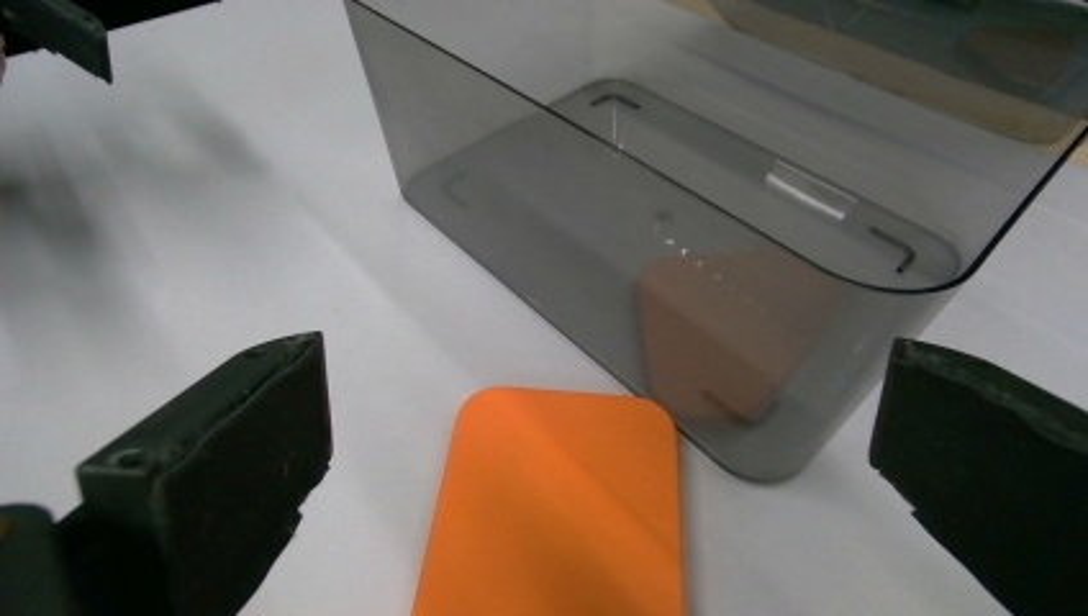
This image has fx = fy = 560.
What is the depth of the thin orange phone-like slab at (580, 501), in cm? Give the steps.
Real size ≈ 7.3 cm
Endpoints: (440, 501), (678, 501)
Apparent size = 678 - 440 = 238 px
Depth = focal length * real size / apparent size = 560 * 7.3 / 238 = 17.2 cm
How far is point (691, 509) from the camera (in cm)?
17.8
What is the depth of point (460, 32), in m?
0.263
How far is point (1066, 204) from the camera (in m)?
0.264
